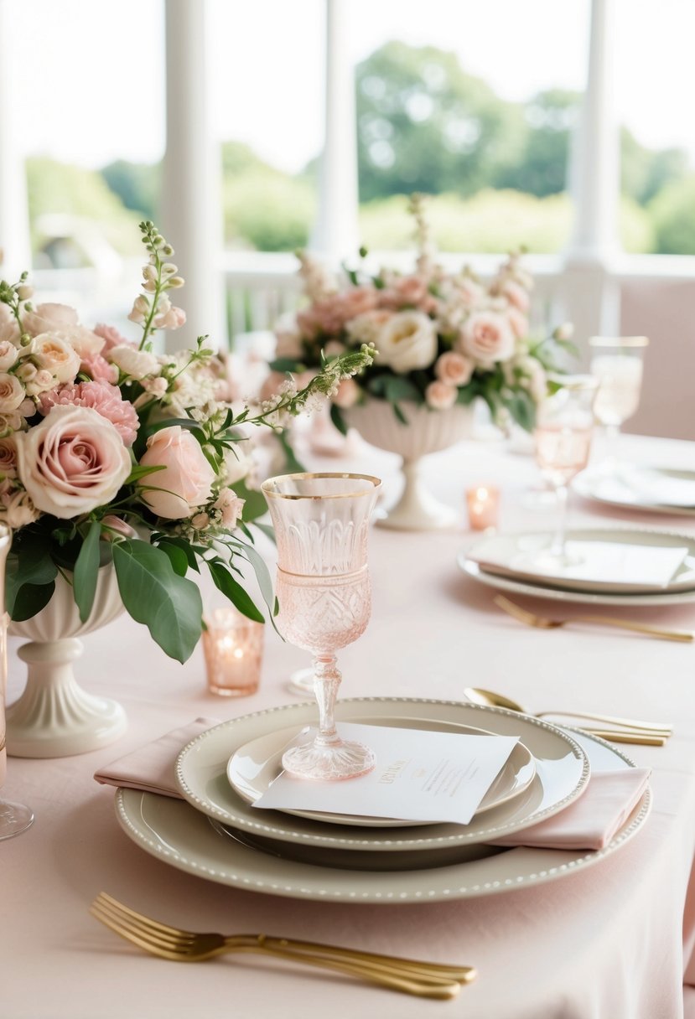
60 cm — is the clear wine glass at pixel (322,596) closer than that to the camera? True or false?
false

Work out how far the menu card at pixel (402,775) is from the camera's viewpoint. (Unit: centimeters)
It's 107.1 cm away.

Distance between the spot at pixel (27,833) and the menu card at pixel (402,775) please
(Unit: centimeters)
It's about 23.3 cm.

Would you say the spot at pixel (641,697) is behind the blush pink napkin at pixel (551,833), depth-wise, from the camera's view? True or false?
true

In this photo, does the stacked plate at pixel (365,840) lie less than 200 cm from the point the shot was taken from? True or false?
true

checking depth order, the spot at pixel (55,535) or the white dinner plate at pixel (335,883) nearer the camera?
The white dinner plate at pixel (335,883), it seems.

